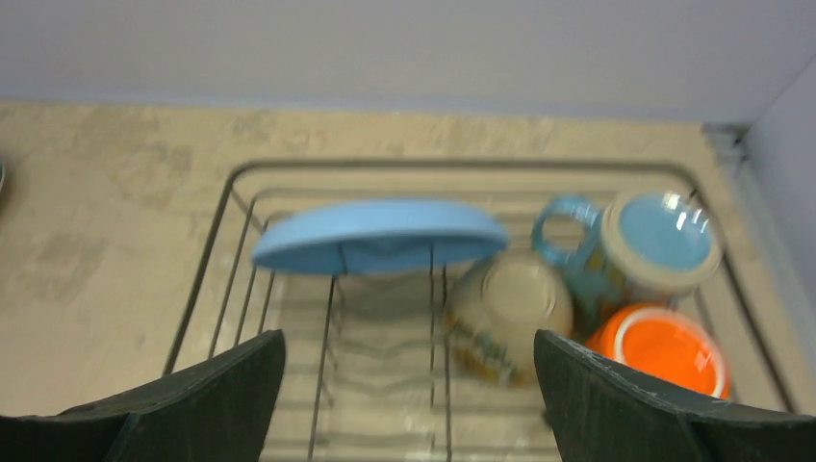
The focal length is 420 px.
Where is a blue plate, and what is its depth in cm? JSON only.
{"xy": [361, 236], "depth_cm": 27.0}
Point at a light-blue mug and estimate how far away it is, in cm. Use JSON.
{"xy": [647, 254], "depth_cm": 28.8}
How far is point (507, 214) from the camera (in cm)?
47.3
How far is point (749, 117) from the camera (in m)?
0.547
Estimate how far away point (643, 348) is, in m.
0.286
